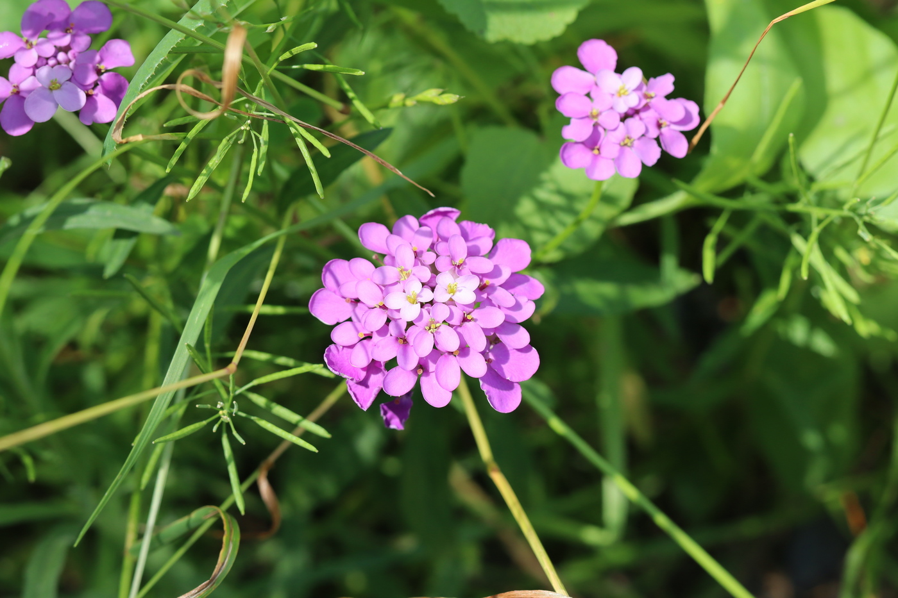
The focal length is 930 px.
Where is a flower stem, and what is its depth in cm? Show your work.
Pixel: (507, 488)
Edges: (458, 386), (562, 595)
Span in the image = √((562 - 458)² + (595 - 386)²) = 233 px
Physical span ≈ 4.7 cm
Depth = focal length · physical span / span in the image = 930 · 4.7 / 233 = 18.8 cm
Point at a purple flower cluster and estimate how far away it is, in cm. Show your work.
Pixel: (429, 313)
Edges: (316, 317), (533, 304)
Span in the image = √((533 - 316)² + (317 - 304)²) = 217 px
Physical span ≈ 3.7 cm
Depth = focal length · physical span / span in the image = 930 · 3.7 / 217 = 15.9 cm
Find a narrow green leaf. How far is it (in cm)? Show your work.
Pixel: (282, 375)
Edges: (235, 392), (323, 365)
Span in the image = √((323 - 235)² + (392 - 365)²) = 92 px
Physical span ≈ 1.7 cm
Depth = focal length · physical span / span in the image = 930 · 1.7 / 92 = 17.2 cm
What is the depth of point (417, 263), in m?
0.160
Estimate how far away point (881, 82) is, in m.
0.222
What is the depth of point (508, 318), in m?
0.158
